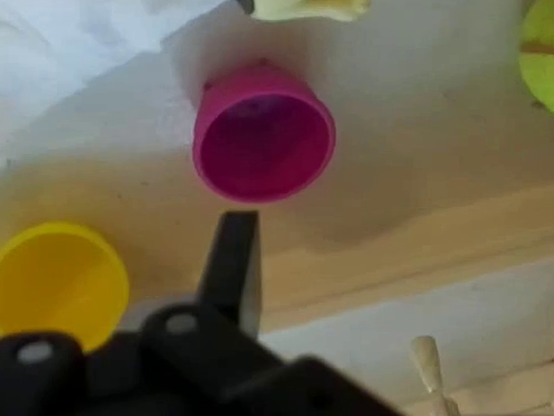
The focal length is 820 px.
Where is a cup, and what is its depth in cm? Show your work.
Location: (263, 147)
Endpoints: (264, 63), (264, 202)
Apparent size = 202 − 63 = 139 px
Actual size ≈ 6.2 cm
Depth = focal length × actual size ÷ apparent size = 820 × 6.2 ÷ 139 = 36.6 cm
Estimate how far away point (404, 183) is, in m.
0.427
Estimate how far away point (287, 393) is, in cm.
9.1
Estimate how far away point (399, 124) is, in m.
0.400
